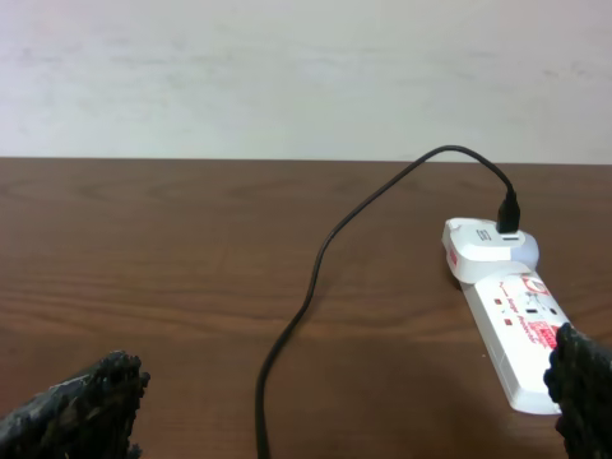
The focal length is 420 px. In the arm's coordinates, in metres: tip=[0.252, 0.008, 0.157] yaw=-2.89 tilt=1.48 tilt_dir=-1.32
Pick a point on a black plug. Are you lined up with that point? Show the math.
Black plug: at (509, 218)
Where the gripper would land, going straight down: below the picture
Error right in the picture ≈ 0.149 m
Error up in the picture ≈ 0.236 m
Picture right, in the arm's axes = (cos(yaw), sin(yaw)) = (cos(-2.89), sin(-2.89)) = (-0.969, -0.249)
Picture up, in the arm's axes = (-sin(yaw), cos(yaw)) = (0.249, -0.969)
Move = error right * picture right + error up * picture up = 0.149 * (-0.969, -0.249) + 0.236 * (0.249, -0.969) = (-0.086, -0.266) m
Goal = tip + move = (0.252, 0.008) + (-0.086, -0.266) = (0.166, -0.258) m
Distance to move = sqrt((-0.086)^2 + (-0.266)^2) = 0.280 m
Lined up (within 0.02 m)? 0.280 >= 0.02, so no
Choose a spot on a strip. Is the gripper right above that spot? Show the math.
Strip: at (515, 333)
Where the gripper would land, going straight down: below the picture
Error right in the picture ≈ 0.135 m
Error up in the picture ≈ 0.155 m
Picture right, in the arm's axes = (cos(yaw), sin(yaw)) = (cos(-2.89), sin(-2.89)) = (-0.969, -0.249)
Picture up, in the arm's axes = (-sin(yaw), cos(yaw)) = (0.249, -0.969)
Move = error right * picture right + error up * picture up = 0.135 * (-0.969, -0.249) + 0.155 * (0.249, -0.969) = (-0.092, -0.184) m
Goal = tip + move = (0.252, 0.008) + (-0.092, -0.184) = (0.160, -0.176) m
Distance to move = sqrt((-0.092)^2 + (-0.184)^2) = 0.206 m
Lined up (within 0.02 m)? 0.206 >= 0.02, so no
